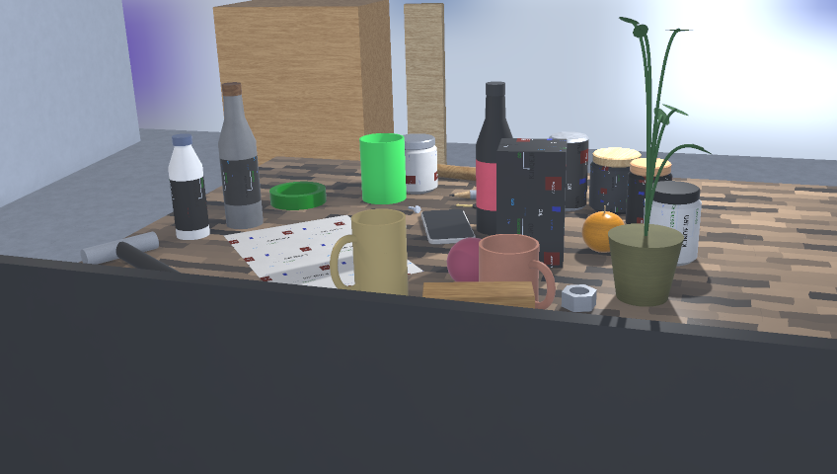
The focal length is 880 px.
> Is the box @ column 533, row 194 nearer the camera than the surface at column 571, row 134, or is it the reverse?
The box @ column 533, row 194.
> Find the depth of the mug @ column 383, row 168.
1.52 m.
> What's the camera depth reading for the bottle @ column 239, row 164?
1.39 m.
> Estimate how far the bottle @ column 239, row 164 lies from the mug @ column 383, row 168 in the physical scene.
0.25 m.
